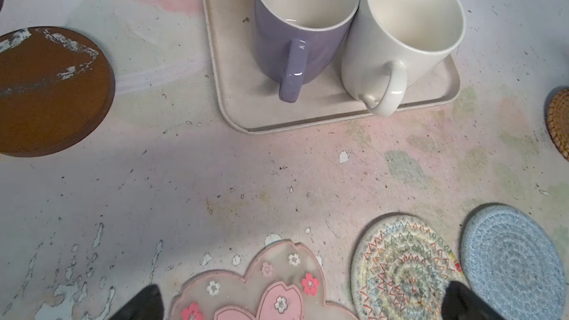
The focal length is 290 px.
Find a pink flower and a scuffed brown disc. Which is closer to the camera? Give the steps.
Pink flower: pixel (191, 316), depth ≈ 21.1 cm
Scuffed brown disc: pixel (33, 89), depth ≈ 23.5 cm
Compare the depths: 21.1 < 23.5
Answer: pink flower
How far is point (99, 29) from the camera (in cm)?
27.6
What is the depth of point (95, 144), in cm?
24.0
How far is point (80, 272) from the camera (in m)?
0.208
